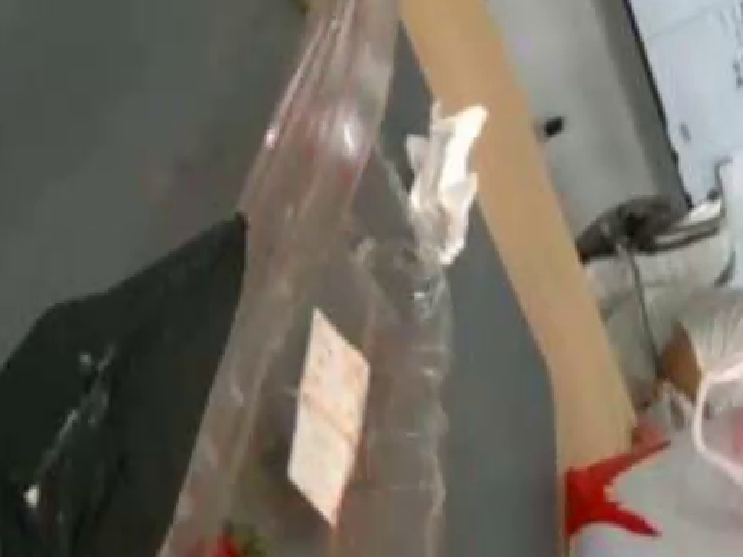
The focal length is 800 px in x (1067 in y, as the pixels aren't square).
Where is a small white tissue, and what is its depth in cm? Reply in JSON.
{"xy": [445, 184], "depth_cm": 40.7}
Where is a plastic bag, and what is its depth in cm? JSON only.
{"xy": [347, 285], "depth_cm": 31.7}
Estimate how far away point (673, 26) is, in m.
3.202
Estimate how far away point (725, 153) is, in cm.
344.8
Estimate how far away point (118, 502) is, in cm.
8.7
